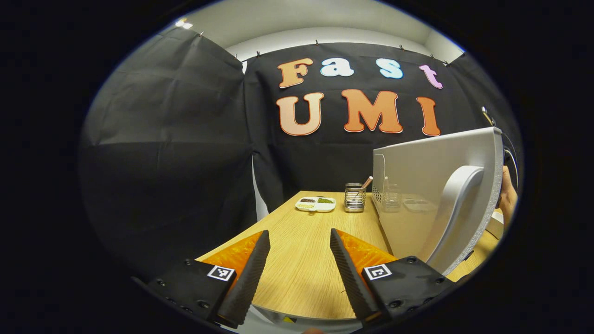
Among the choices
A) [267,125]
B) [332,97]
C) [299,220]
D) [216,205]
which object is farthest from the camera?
[267,125]

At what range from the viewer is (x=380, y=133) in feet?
2.447

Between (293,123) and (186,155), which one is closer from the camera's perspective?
(186,155)

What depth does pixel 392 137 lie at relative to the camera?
72.2 centimetres

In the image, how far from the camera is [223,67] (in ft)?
2.410

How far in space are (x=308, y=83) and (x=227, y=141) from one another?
0.679 m

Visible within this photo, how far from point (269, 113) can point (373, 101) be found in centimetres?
69.8

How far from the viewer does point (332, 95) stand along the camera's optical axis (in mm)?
806

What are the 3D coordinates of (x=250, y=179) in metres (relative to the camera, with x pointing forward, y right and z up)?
(0.983, -0.313, -0.079)

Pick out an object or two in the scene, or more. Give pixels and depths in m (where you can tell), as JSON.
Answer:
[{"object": "white divided plate", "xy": [315, 203], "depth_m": 0.585}, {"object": "table", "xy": [301, 260], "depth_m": 0.239}, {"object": "wire holder", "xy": [354, 196]}]

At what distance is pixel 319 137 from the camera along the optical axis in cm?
87.6

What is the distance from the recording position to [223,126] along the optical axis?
2.515 feet

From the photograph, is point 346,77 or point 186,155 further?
point 346,77

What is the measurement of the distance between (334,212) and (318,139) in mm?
531

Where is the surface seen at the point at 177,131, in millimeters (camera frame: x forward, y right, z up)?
(487, -533, 194)

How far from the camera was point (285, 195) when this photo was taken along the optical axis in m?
1.103

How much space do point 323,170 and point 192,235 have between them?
0.852 m

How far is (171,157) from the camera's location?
465mm
